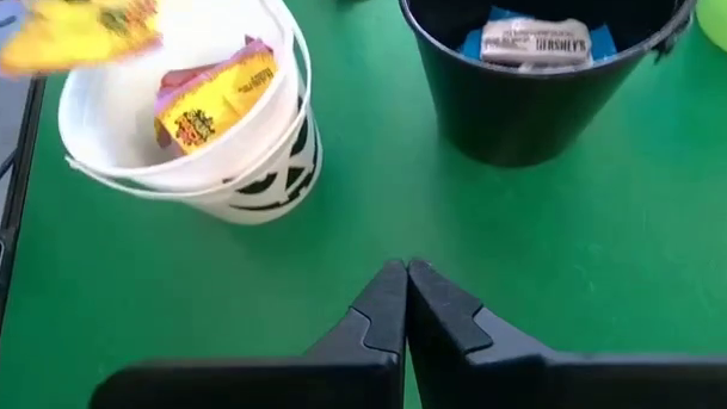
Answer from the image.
Question: Estimate the distance from the camera to the point at [479, 206].
(A) 16.7 cm
(B) 27.5 cm
(C) 45.4 cm
Answer: B

Question: Report the depth value at the blue-and-white packet located at [538, 41].
(A) 25.2 cm
(B) 50.3 cm
(C) 12.6 cm
Answer: A

Question: Which is closer: the point at [356, 153], the point at [85, 36]?
(A) the point at [85, 36]
(B) the point at [356, 153]
Answer: A

